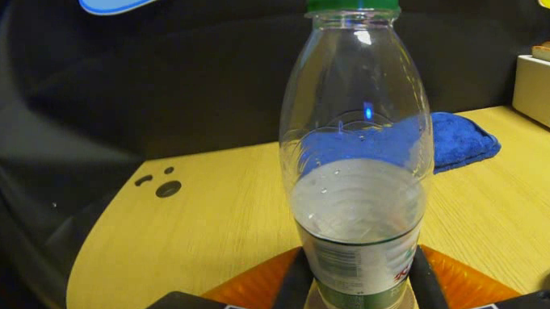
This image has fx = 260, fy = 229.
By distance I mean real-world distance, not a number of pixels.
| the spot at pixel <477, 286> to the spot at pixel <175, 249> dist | 33.5 centimetres. |
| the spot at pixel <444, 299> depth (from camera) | 7.0 centimetres. |
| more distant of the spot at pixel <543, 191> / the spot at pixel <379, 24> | The spot at pixel <543, 191>. |
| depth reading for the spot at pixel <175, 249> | 31.2 centimetres. |
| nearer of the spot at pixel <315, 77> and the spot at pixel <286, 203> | The spot at pixel <315, 77>. |
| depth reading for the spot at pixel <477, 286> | 7.0 centimetres. |
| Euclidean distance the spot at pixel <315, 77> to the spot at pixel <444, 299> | 10.3 centimetres. |
